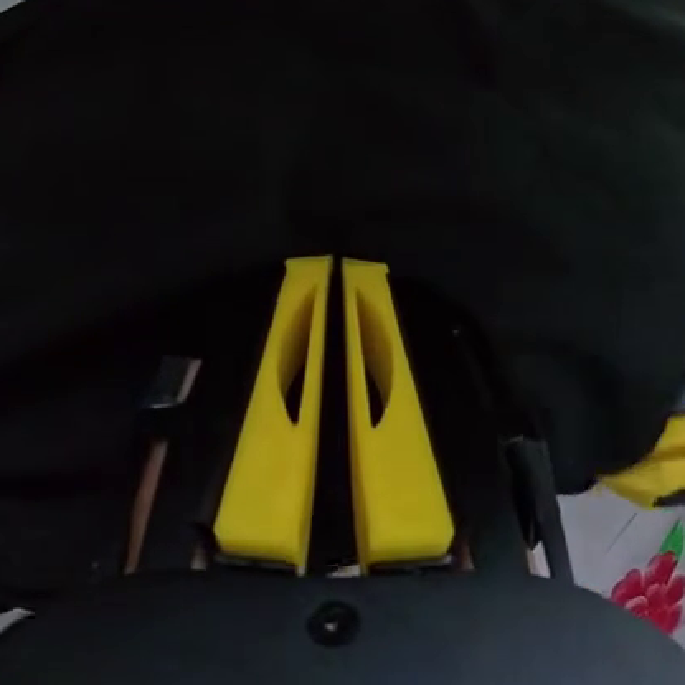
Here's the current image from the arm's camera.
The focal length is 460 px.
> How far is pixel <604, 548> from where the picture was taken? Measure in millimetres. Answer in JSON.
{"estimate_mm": 226}
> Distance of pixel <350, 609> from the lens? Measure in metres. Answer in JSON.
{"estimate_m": 0.054}
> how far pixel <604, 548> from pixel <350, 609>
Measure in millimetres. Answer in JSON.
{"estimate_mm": 240}
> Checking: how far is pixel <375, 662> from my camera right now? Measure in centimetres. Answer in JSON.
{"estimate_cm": 4.8}
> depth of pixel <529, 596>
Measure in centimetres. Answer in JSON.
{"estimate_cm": 5.3}
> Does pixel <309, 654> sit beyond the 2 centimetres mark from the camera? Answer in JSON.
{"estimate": true}
